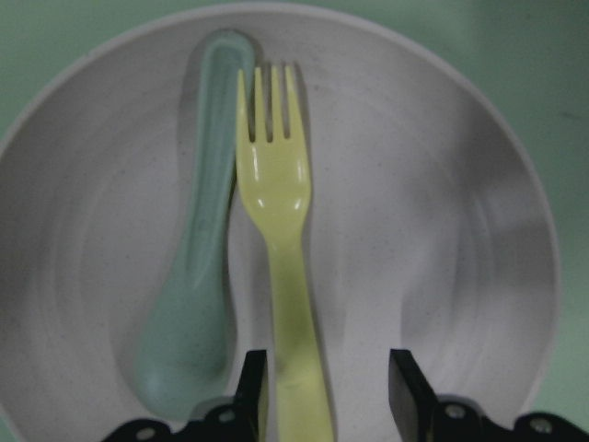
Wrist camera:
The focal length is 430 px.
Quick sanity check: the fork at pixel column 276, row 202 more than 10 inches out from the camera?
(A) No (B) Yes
A
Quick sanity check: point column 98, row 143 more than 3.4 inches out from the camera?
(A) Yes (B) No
A
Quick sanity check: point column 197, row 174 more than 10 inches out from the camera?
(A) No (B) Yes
A
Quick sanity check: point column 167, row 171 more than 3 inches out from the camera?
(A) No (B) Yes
B
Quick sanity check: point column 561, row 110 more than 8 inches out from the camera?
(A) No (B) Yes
A
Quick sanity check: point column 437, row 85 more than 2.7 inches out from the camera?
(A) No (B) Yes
B
